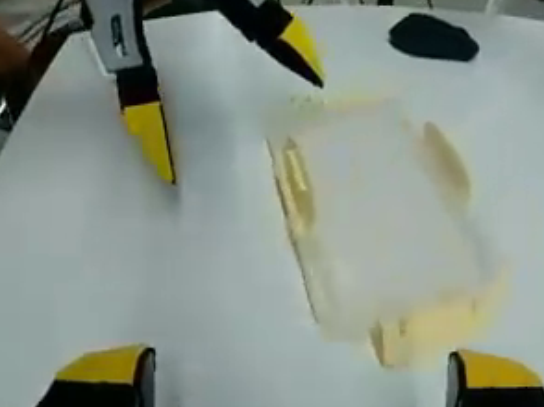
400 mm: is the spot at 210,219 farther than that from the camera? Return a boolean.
False
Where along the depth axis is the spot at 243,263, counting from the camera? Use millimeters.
210 mm, roughly.
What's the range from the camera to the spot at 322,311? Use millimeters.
189 mm from the camera.
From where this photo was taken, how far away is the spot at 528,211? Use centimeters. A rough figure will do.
23 cm or so.
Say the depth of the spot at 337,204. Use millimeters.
It's roughly 236 mm from the lens.
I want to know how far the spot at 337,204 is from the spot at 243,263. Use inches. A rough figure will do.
It's about 3 in.
